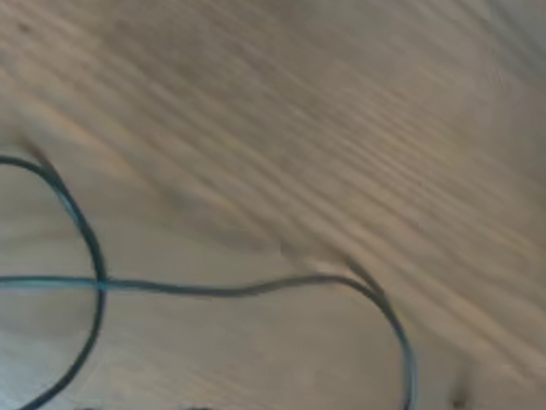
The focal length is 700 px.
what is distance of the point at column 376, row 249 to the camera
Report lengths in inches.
18.2 inches
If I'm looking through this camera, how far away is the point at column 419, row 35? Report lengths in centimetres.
48.7 centimetres
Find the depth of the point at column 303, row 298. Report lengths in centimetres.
43.9 centimetres
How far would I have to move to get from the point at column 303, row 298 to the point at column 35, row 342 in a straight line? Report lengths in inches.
6.4 inches
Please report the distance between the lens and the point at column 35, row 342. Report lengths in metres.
0.371 metres
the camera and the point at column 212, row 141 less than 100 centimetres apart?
Yep
